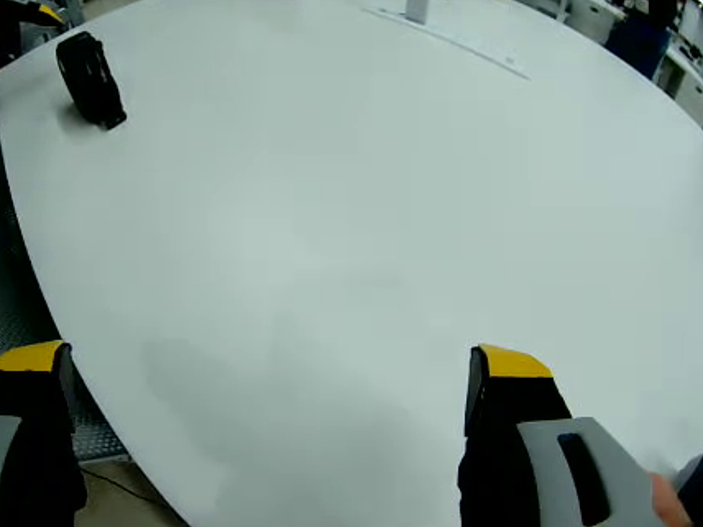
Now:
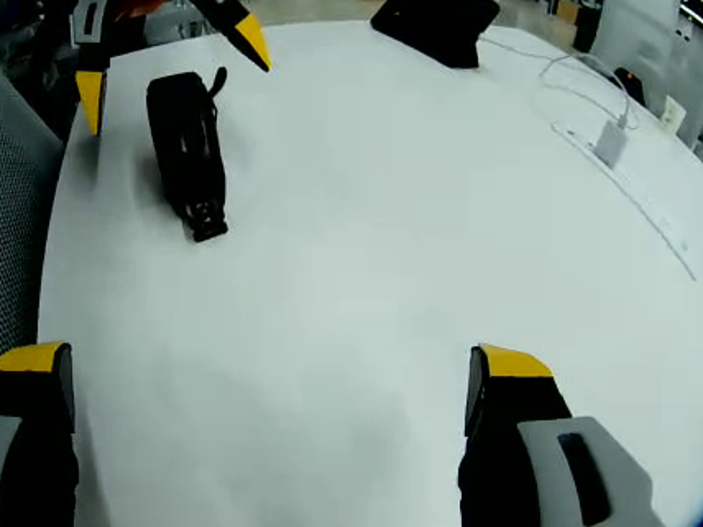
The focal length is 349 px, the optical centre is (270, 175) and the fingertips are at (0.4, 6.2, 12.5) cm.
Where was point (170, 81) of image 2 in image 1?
[71, 39]
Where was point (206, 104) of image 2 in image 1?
[100, 46]
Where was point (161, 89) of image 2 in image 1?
[67, 44]
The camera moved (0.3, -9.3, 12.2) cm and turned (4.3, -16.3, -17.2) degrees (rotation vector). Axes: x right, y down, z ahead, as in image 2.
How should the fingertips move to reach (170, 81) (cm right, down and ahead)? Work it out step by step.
Match in image 1: (71, 39)
Lens distortion: too large to triangulate
Depth ~ 24.9 cm
Right of the camera ~ -7.6 cm
Down from the camera ~ -7.1 cm
From the fingertips = (right, down, depth) - fingertips = (-7.6, -7.1, 24.9) - (0.4, 6.2, 12.5) = (-8.0, -13.3, 12.4) cm
Would the fingertips close on that exact spot? no
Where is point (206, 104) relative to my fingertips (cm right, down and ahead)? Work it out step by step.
Match in image 1: (100, 46)
Lens distortion: too large to triangulate
Depth ~ 23.7 cm
Right of the camera ~ -4.5 cm
Down from the camera ~ -5.0 cm
From the fingertips = (right, down, depth) - fingertips = (-4.5, -5.0, 23.7) - (0.4, 6.2, 12.5) = (-4.9, -11.2, 11.2) cm
Would the fingertips close on that exact spot? no
